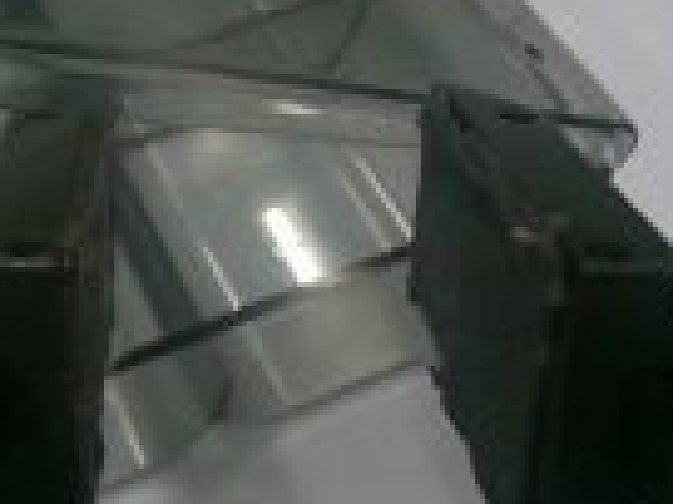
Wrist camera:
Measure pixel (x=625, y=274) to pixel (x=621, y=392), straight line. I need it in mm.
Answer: 9 mm
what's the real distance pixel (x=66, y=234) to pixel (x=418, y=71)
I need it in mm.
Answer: 125 mm
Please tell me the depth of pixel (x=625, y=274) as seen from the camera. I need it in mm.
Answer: 78 mm
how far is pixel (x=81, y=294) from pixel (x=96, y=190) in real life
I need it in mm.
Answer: 12 mm
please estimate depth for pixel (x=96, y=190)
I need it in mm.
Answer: 85 mm
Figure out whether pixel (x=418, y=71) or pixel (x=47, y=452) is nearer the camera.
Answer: Pixel (x=47, y=452)
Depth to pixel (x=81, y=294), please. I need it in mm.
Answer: 77 mm
